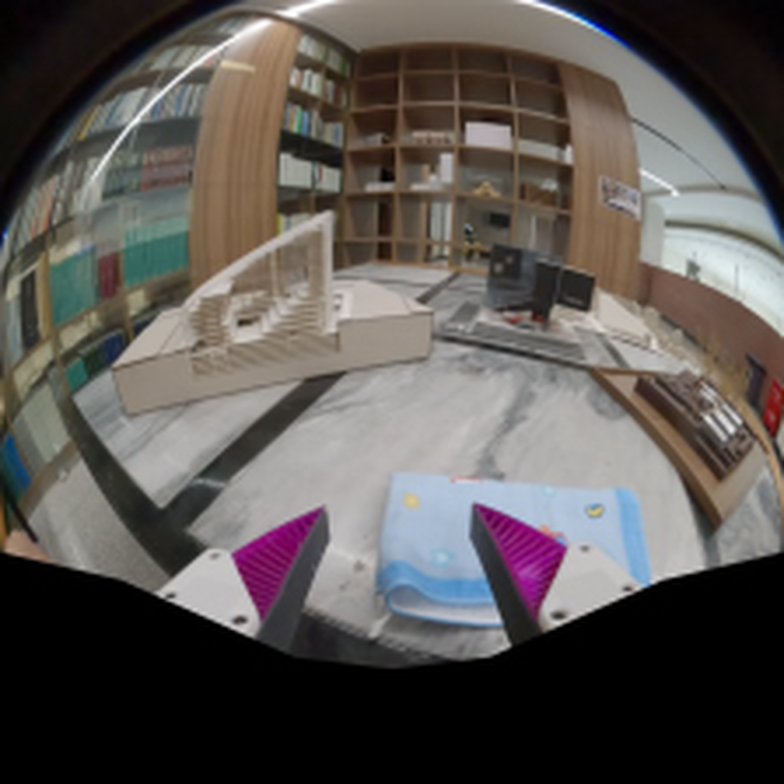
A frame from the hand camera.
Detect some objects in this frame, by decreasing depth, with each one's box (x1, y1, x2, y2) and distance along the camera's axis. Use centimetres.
white box: [315, 164, 343, 192], 232.3 cm
white box: [438, 154, 455, 186], 220.1 cm
white box: [280, 154, 315, 189], 192.0 cm
white architectural model: [112, 214, 434, 413], 43.6 cm
light blue folded cloth: [378, 472, 651, 626], 19.3 cm

